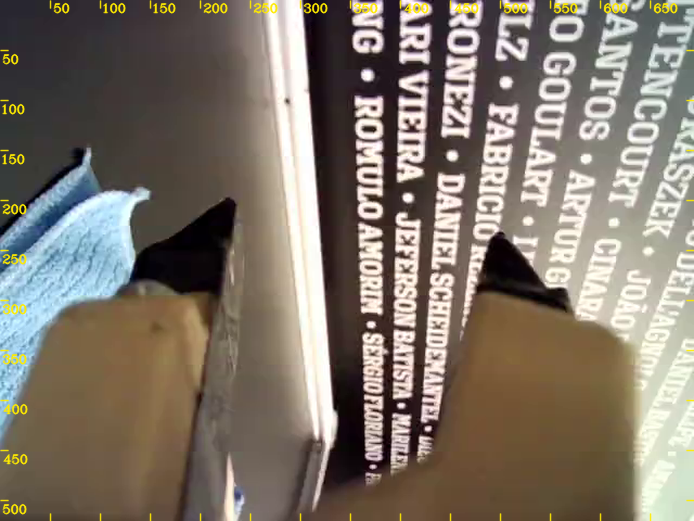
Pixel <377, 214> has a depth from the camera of 66.0 centimetres.
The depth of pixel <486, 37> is 51.4 centimetres.
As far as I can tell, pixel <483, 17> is 50.3 centimetres from the camera.
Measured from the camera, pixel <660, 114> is 52.8 centimetres away.
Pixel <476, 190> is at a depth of 61.7 centimetres.
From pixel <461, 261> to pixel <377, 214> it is 11.8 centimetres.
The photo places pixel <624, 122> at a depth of 54.0 centimetres.
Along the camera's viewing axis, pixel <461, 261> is 68.3 centimetres out.
